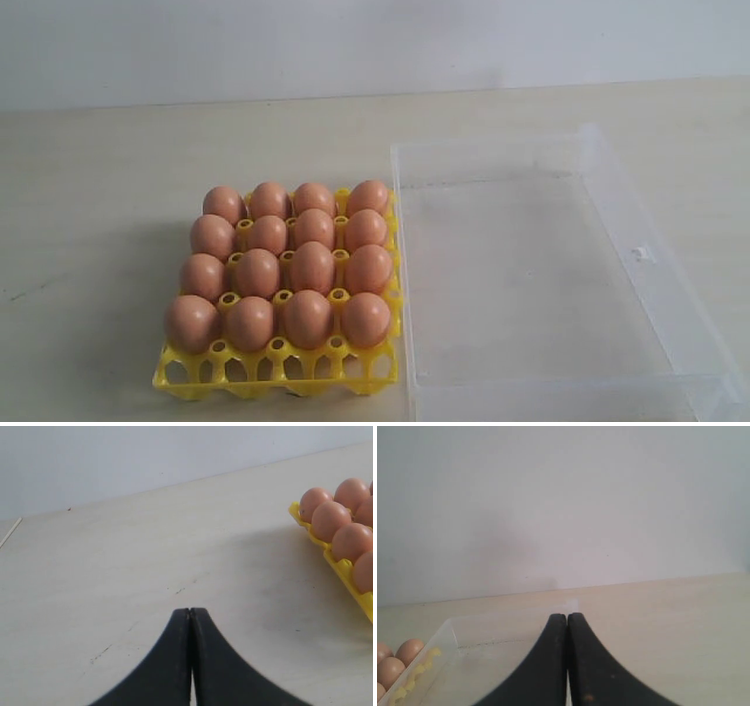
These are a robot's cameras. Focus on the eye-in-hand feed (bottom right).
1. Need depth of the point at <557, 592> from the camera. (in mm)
714 mm from the camera.
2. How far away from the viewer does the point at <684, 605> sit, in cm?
It's 59.4 cm away.
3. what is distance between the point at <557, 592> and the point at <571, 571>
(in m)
Around 0.064 m.
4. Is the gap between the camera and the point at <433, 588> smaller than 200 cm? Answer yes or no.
yes
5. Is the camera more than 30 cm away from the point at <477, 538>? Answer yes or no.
yes
